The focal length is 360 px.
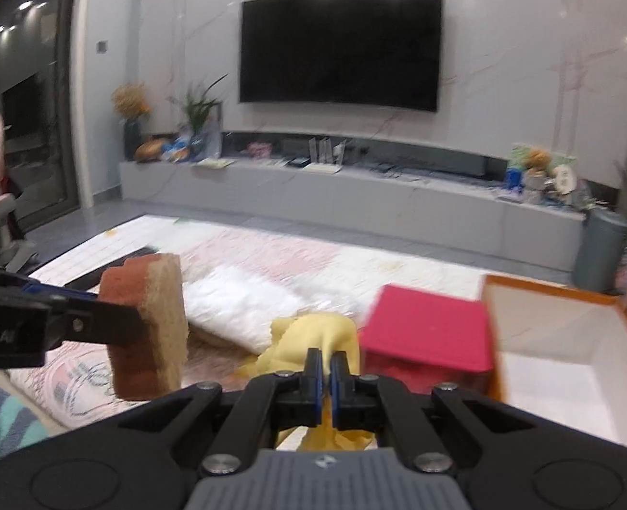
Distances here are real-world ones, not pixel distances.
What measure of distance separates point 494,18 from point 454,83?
1.437ft

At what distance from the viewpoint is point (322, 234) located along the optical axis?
72.00 inches

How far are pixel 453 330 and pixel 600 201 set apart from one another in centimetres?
187.6

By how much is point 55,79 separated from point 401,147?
7.773 feet

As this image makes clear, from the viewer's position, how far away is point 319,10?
1.581 metres

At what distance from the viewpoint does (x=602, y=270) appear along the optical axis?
4.071 ft

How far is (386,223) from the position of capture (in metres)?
1.789

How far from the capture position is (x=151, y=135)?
238.0 centimetres

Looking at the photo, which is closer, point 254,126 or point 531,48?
point 531,48

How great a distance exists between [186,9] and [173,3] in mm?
149

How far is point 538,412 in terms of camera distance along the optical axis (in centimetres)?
32.2

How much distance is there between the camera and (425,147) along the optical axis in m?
1.797

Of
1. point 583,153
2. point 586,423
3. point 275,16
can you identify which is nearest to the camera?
point 586,423

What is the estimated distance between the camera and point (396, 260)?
0.675 meters

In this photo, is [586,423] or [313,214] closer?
[586,423]

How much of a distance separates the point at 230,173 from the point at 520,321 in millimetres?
1852

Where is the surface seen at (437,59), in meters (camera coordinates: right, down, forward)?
(0.586, -0.956, 1.497)

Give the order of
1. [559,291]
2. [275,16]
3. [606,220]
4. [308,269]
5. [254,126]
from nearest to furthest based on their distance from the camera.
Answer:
1. [559,291]
2. [308,269]
3. [606,220]
4. [275,16]
5. [254,126]

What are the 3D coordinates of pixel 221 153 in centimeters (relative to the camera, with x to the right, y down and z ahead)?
(-59.6, -65.1, 221.4)

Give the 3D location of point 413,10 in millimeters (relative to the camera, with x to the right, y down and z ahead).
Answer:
(469, -1207, 1428)

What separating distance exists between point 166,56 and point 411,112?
1.689 metres

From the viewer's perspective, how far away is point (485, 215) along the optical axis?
157.8 centimetres
